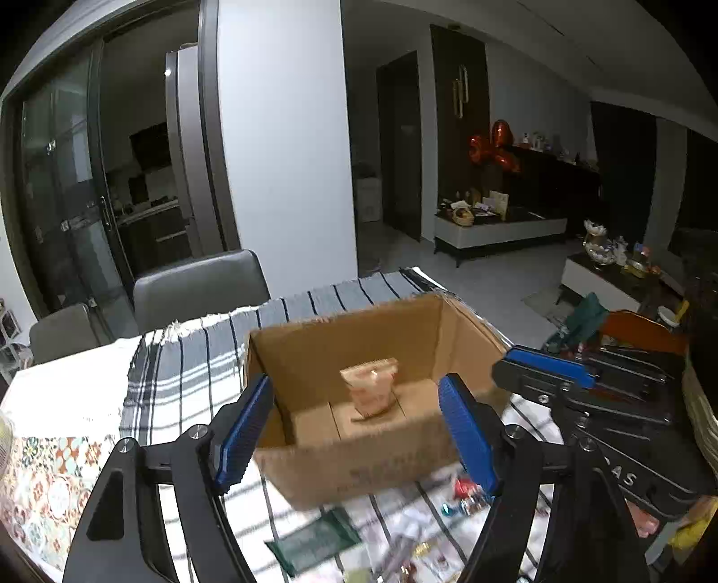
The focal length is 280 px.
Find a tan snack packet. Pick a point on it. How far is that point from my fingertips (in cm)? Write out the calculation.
Where the fingertips would meet: at (355, 376), depth: about 13.1 cm
Tan snack packet: at (370, 390), depth: about 31.0 cm
Ahead = object depth - fingertip depth = 31.0 - 13.1 = 17.9 cm
Right of the fingertips: about 1.8 cm
Down from the fingertips: about 6.5 cm
Straight-line distance = sqrt(ahead^2 + right^2 + down^2) = sqrt(17.9^2 + 1.8^2 + 6.5^2) = 19.1 cm
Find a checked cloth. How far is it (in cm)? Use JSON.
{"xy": [189, 372], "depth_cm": 42.7}
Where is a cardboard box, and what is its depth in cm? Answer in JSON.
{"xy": [314, 467], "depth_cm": 17.6}
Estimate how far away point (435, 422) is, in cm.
18.6
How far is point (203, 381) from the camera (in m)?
0.411
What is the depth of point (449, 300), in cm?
31.0
